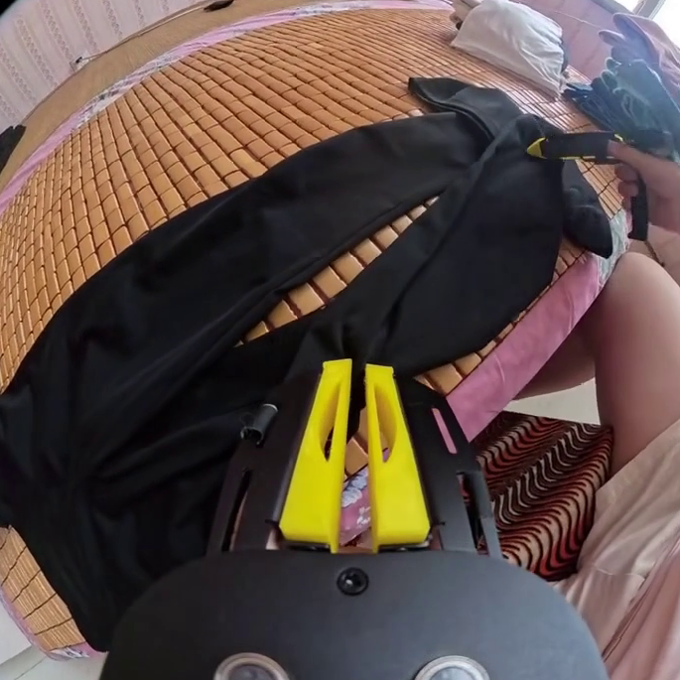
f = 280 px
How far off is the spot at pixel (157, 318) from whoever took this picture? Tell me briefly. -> I'd say 8.6 inches.
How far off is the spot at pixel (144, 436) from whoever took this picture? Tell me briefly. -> I'd say 7.6 inches.
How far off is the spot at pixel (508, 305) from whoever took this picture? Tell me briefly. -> I'd say 8.9 inches.
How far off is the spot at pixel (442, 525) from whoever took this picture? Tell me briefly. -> I'd say 2.2 inches.
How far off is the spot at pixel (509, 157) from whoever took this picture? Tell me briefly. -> I'd say 10.4 inches.
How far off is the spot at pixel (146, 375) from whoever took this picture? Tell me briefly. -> I'd say 7.7 inches.
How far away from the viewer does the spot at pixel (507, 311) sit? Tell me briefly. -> Depth: 8.8 inches.
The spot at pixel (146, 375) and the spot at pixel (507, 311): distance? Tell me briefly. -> They're about 12.4 inches apart.
